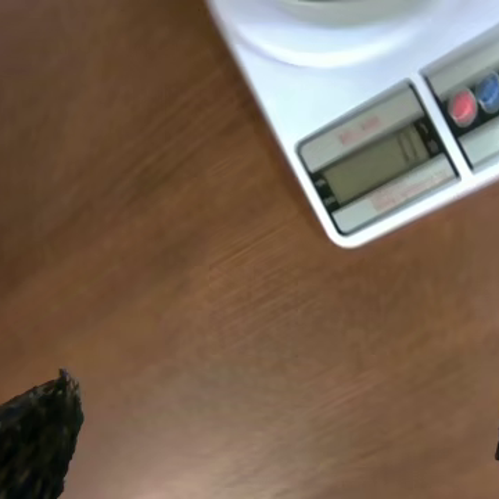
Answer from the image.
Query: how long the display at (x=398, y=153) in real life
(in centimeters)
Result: 5.2 centimeters
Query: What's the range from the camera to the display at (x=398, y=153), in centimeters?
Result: 23.1 centimeters
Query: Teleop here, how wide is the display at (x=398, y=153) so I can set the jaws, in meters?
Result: 0.020 meters
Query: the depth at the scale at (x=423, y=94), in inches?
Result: 8.9 inches
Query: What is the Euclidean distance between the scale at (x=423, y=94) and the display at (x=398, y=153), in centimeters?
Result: 3.1 centimeters
